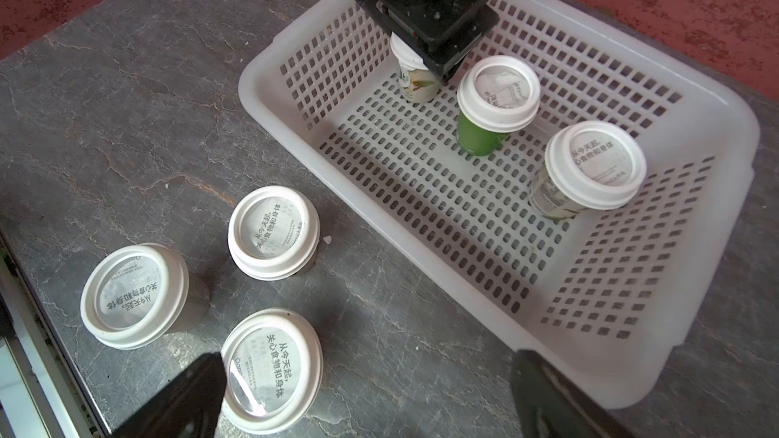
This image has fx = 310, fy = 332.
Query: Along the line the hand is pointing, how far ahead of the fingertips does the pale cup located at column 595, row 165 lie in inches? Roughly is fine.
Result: About 7 inches.
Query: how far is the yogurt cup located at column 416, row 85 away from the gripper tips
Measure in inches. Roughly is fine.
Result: About 12 inches.
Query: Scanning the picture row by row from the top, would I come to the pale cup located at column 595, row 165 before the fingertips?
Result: Yes.
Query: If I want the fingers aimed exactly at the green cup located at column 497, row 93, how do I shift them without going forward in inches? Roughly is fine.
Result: Right by 5 inches; up by 2 inches.
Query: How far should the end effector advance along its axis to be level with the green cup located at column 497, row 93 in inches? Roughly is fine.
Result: About 9 inches.
